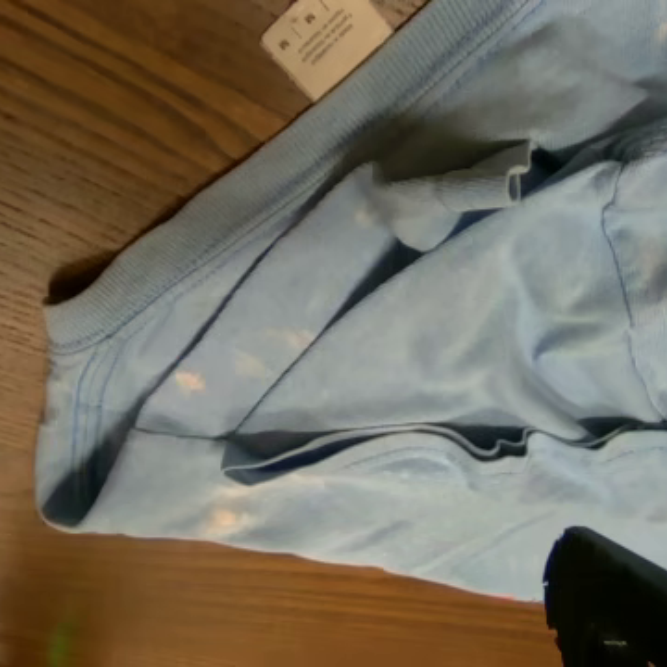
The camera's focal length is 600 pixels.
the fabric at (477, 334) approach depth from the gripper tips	122 mm.
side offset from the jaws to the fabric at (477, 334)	Right 75 mm.
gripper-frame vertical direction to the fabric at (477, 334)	Down.
